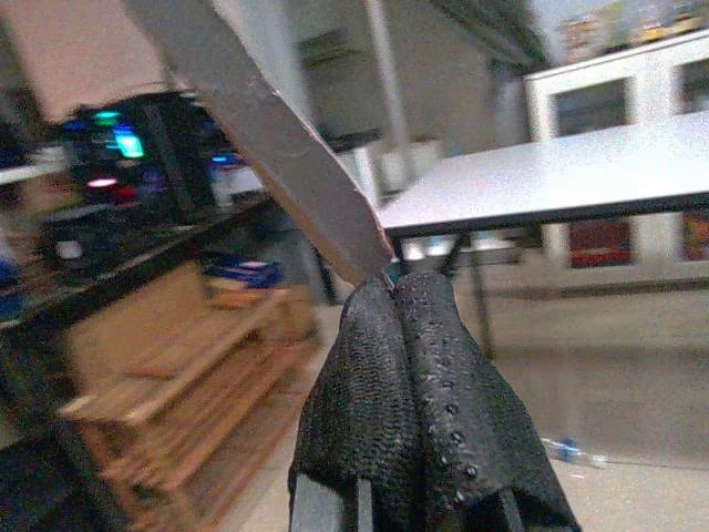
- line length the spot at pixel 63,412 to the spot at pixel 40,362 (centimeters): 12.2
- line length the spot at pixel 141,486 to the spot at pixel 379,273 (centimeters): 118.6
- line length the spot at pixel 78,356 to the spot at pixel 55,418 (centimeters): 14.1
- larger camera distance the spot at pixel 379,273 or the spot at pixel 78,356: spot at pixel 78,356
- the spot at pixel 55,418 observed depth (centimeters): 97.6
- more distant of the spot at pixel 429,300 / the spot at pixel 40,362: spot at pixel 40,362
